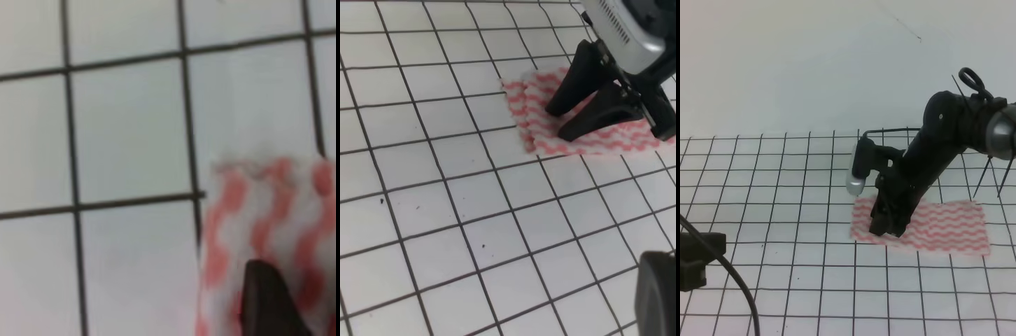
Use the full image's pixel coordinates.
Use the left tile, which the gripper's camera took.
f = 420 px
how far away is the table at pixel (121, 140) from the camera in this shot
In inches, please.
approx. 5.5 inches
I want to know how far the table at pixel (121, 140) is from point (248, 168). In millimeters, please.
approx. 42 millimeters
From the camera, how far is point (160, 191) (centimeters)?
approx. 13.7 centimeters
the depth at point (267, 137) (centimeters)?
approx. 13.9 centimeters
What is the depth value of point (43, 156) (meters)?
approx. 0.141 meters
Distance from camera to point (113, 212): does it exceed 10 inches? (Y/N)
N
